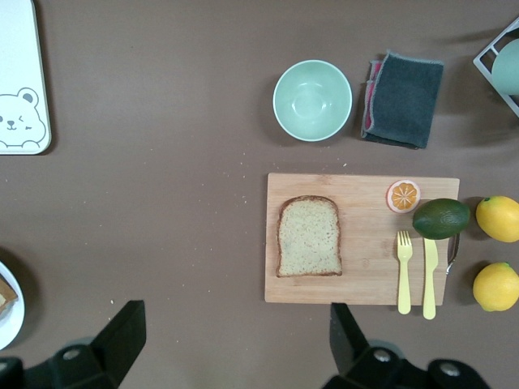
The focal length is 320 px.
Input: Give me the fingertip distance to the pale green bowl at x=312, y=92. Reply in plain English.
Output: I'd put it at 421mm.
